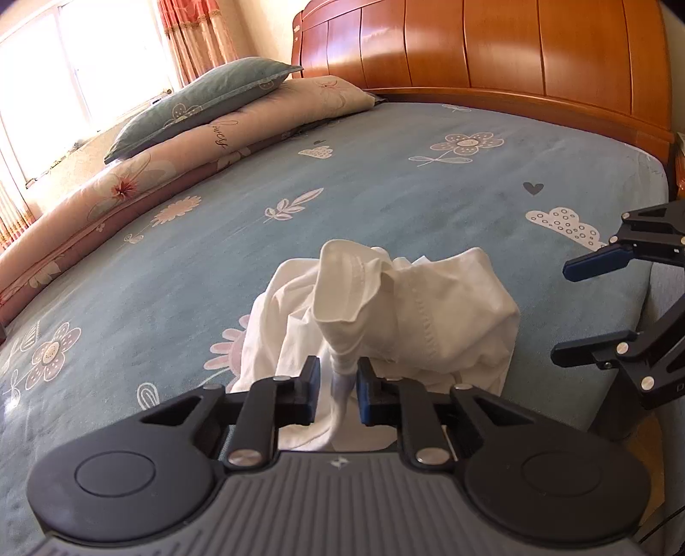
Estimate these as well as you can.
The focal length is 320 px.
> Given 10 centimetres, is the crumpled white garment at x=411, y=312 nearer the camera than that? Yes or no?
no
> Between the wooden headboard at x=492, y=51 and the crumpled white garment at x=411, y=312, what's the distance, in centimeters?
93.6 centimetres
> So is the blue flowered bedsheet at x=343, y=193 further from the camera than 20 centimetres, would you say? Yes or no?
yes
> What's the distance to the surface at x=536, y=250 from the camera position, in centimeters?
31.9 centimetres
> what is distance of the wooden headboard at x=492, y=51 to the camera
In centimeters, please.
64.6 centimetres
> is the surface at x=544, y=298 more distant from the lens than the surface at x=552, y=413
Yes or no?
yes
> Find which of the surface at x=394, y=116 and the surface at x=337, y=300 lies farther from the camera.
the surface at x=394, y=116
